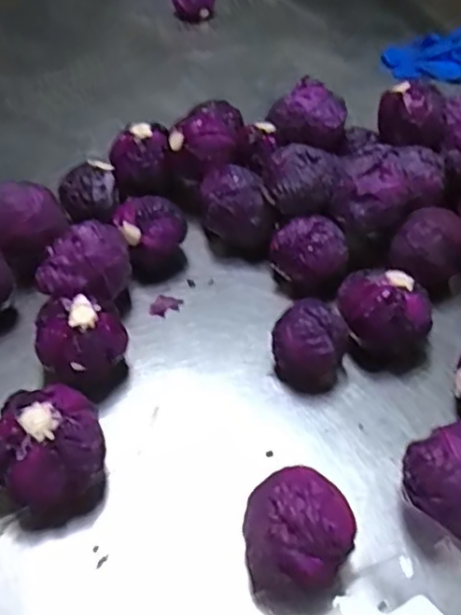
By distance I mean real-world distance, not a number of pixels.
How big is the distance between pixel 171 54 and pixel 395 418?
99.7cm

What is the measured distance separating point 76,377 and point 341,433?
0.32 metres

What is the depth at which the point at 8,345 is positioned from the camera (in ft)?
2.77

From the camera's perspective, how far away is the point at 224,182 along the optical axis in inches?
36.55

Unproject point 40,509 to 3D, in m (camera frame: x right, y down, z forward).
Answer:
(-0.203, 0.215, 0.693)

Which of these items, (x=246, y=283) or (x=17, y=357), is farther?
(x=246, y=283)

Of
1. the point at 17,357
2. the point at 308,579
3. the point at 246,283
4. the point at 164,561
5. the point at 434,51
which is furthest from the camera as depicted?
the point at 434,51

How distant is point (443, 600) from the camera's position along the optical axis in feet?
2.08

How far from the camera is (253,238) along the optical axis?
37.35 inches

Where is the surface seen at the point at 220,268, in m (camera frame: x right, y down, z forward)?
(-0.015, -0.059, 0.958)

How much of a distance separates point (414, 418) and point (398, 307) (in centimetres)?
13.6

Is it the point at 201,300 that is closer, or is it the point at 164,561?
the point at 164,561

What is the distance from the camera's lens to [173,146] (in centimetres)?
95.5

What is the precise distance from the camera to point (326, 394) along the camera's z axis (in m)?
0.80

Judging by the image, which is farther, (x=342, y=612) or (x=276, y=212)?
(x=276, y=212)

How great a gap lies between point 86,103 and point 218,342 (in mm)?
702

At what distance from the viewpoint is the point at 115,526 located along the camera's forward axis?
0.68m

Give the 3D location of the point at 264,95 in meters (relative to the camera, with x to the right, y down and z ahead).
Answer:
(0.075, -0.467, 1.377)

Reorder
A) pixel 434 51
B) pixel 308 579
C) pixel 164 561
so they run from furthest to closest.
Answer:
pixel 434 51 → pixel 164 561 → pixel 308 579

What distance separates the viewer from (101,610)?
639 mm

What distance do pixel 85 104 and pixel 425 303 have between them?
33.50 inches

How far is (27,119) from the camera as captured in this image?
1.28 metres

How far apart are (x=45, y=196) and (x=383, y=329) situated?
0.50 metres
